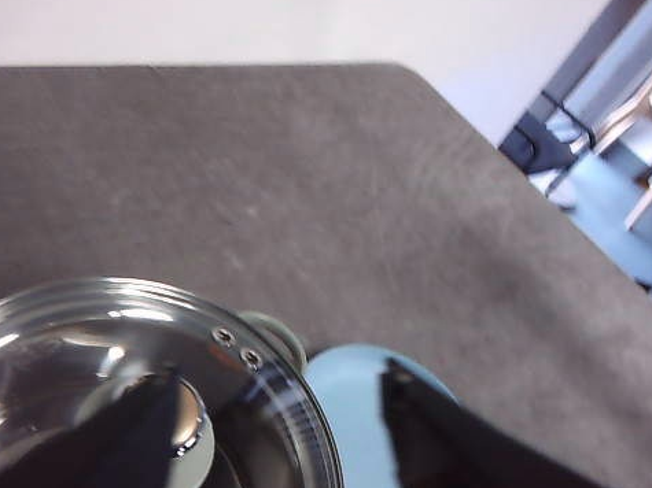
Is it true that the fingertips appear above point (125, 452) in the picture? Yes.
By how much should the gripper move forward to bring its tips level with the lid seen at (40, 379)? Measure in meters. 0.218 meters.
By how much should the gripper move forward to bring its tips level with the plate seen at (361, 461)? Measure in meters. 0.331 meters.
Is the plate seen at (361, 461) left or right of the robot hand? Right.
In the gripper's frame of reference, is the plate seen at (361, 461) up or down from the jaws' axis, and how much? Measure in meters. Down: 0.287 meters.
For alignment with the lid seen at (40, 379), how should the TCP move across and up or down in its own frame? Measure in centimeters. Left: 14.8 centimeters; down: 13.4 centimeters.
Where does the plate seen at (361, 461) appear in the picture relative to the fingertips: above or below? Below.
